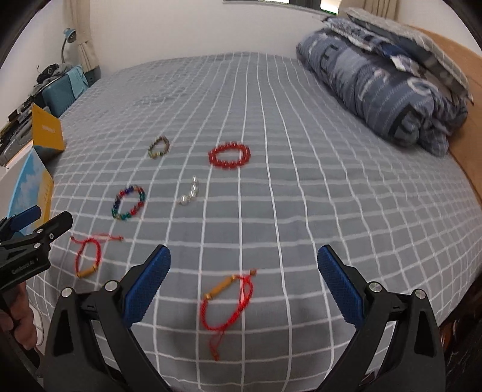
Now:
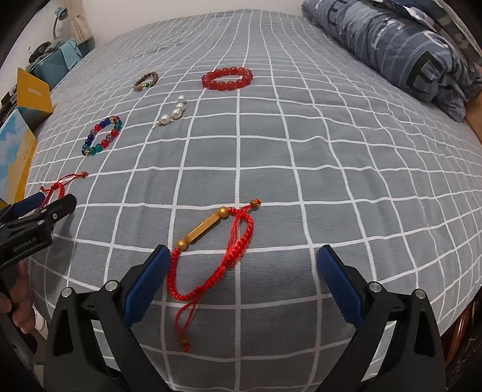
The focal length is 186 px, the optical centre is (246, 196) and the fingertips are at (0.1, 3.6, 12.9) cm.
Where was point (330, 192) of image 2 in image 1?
[302, 261]
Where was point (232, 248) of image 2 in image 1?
[240, 300]
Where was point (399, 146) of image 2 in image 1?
[367, 213]
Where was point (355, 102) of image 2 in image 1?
[334, 176]
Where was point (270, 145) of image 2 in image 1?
[263, 227]
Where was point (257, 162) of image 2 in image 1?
[253, 241]
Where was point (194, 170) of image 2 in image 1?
[211, 248]
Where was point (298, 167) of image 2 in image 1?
[282, 243]
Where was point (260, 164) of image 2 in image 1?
[256, 242]
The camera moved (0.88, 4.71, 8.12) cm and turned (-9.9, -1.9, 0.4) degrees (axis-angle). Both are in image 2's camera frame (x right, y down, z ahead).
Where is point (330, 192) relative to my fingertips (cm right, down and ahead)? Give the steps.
In image 1: (302, 261)
Lens distortion: too large to triangulate
Depth by eye: about 14.6 cm
Right of the camera: about 7.1 cm
Down from the camera: about -0.3 cm
From the fingertips = (right, down, depth) - fingertips = (7.1, -0.3, 14.6) - (0.1, 3.6, 12.9) = (7.0, -3.9, 1.7) cm
Between the fingers? no
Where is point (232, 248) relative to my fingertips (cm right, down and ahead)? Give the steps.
In image 1: (240, 300)
Lens distortion: too large to triangulate
Depth by eye: about 11.5 cm
Right of the camera = (x - centre x) * depth / focal length = (232 - 246) * 11.5 / 186 = -0.9 cm
Down from the camera = (y - centre y) * depth / focal length = (248 - 196) * 11.5 / 186 = 3.2 cm
From the fingertips = (right, down, depth) - fingertips = (-0.9, 3.2, 11.5) - (0.1, 3.6, 12.9) = (-1.0, -0.4, -1.4) cm
Between the fingers? yes
